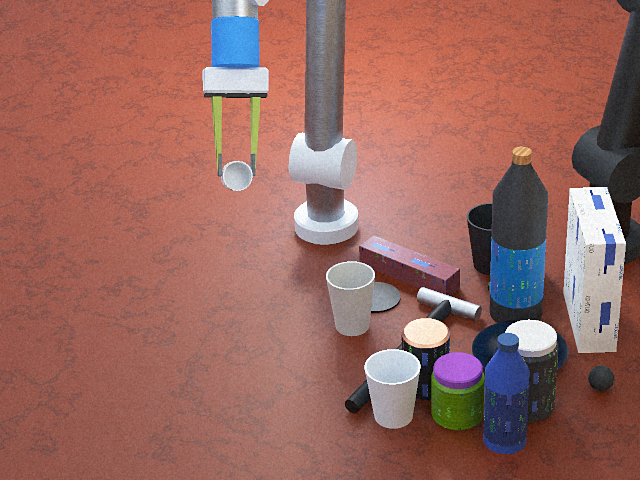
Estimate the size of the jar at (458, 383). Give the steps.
Real span ≈ 11.5 cm
Edge pixels: (458, 352), (458, 429)
Span in the image = 429 - 352 = 77 px
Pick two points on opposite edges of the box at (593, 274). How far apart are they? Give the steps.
Real span ≈ 26.6 cm
Edge pixels: (589, 352), (599, 187)
Span in the image = √((599 - 589)² + (352 - 187)²) = 165 px
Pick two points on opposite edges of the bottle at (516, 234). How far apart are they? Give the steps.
Real span ≈ 8.5 cm
Edge pixels: (491, 234), (545, 235)
Span in the image = √((545 - 491)² + (235 - 234)²) = 54 px
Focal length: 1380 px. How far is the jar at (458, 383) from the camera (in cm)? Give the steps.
Depth = focal length · real span / span in the image = 1380 · 11.5 / 77 = 206.1 cm
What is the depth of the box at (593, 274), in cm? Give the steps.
Depth = focal length · real span / span in the image = 1380 · 26.6 / 165 = 222.5 cm
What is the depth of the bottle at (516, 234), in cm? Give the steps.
Depth = focal length · real span / span in the image = 1380 · 8.5 / 54 = 217.2 cm
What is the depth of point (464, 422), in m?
2.060
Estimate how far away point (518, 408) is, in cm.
198.3
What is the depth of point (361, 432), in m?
2.082
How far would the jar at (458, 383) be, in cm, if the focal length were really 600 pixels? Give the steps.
Depth = focal length · real span / span in the image = 600 · 11.5 / 77 = 89.6 cm
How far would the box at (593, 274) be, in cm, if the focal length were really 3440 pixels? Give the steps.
Depth = focal length · real span / span in the image = 3440 · 26.6 / 165 = 554.6 cm
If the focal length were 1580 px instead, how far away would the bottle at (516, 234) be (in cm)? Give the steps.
Depth = focal length · real span / span in the image = 1580 · 8.5 / 54 = 248.7 cm
